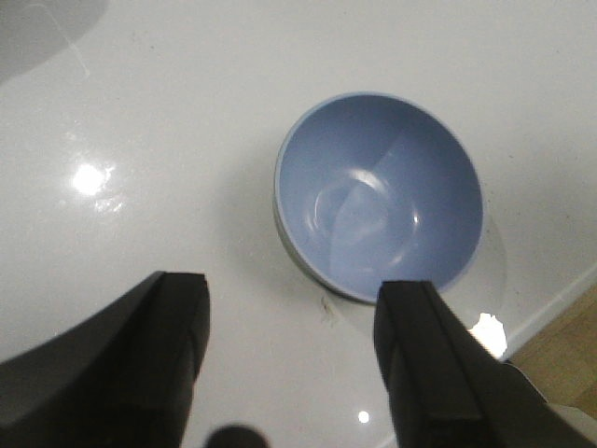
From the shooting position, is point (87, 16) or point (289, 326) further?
point (87, 16)

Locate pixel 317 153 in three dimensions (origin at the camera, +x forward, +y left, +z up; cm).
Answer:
(31.3, -1.3, 3.4)

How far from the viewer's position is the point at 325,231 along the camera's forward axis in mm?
317

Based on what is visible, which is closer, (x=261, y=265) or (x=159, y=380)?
(x=159, y=380)

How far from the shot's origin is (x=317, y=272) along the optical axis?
242mm

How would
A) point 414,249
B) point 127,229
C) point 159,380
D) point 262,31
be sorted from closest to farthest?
point 159,380 < point 414,249 < point 127,229 < point 262,31

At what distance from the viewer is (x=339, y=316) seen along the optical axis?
1.041 ft

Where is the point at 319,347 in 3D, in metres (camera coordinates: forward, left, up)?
(0.311, -0.014, -0.098)

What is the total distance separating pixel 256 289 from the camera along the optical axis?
322 millimetres

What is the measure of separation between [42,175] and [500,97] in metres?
0.360

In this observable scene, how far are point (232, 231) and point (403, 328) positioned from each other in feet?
0.818

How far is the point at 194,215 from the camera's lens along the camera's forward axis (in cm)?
33.7

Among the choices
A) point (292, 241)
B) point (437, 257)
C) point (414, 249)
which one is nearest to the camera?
point (292, 241)

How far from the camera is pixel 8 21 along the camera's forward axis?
383 millimetres

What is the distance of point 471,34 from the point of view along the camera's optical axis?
388 mm

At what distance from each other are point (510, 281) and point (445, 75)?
0.170 m

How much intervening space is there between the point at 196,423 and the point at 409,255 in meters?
0.177

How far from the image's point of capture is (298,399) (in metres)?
0.301

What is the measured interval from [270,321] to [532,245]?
0.197 meters

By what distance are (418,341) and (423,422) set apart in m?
0.017

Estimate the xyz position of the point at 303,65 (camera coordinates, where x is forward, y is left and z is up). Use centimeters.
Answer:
(37.6, -0.4, 11.3)

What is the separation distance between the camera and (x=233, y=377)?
30.4 centimetres

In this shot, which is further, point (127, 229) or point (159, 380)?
point (127, 229)
